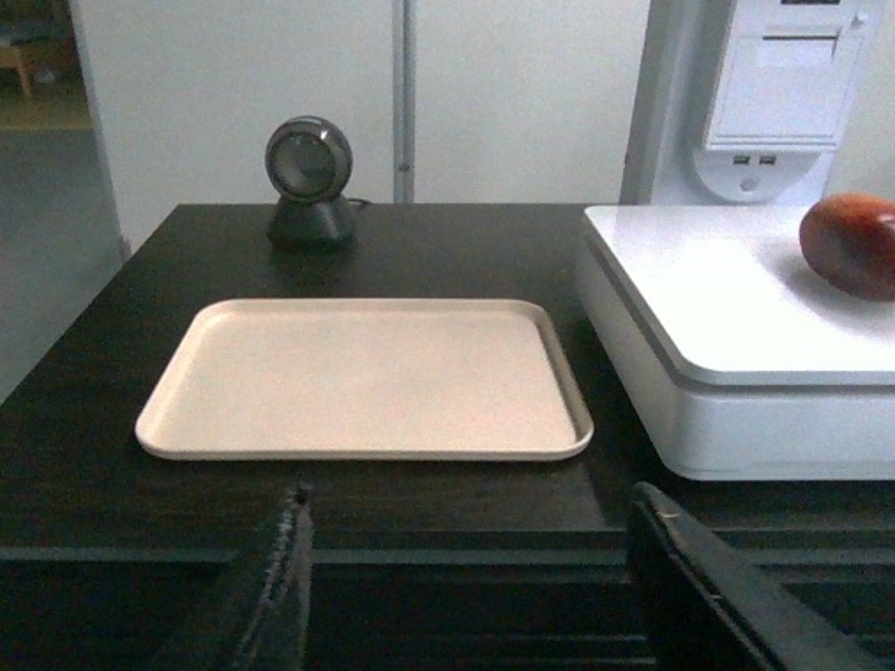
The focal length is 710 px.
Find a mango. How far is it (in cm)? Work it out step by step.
Location: (874, 246)
Edge pixels: (857, 295), (888, 202)
Size in the image = √((888 - 857)² + (295 - 202)²) = 98 px
Physical size ≈ 6.2 cm
Depth = focal length · physical size / size in the image = 710 · 6.2 / 98 = 44.9 cm
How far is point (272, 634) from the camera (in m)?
0.082
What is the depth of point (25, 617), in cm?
43.0
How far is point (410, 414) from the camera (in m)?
0.490
